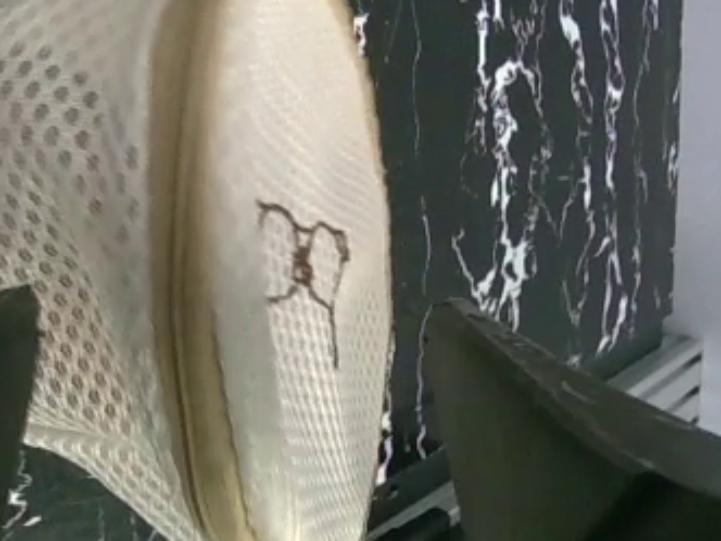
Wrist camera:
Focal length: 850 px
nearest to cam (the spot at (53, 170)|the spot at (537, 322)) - The spot at (53, 170)
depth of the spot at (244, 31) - 6.6 inches
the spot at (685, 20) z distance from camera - 26.9 inches
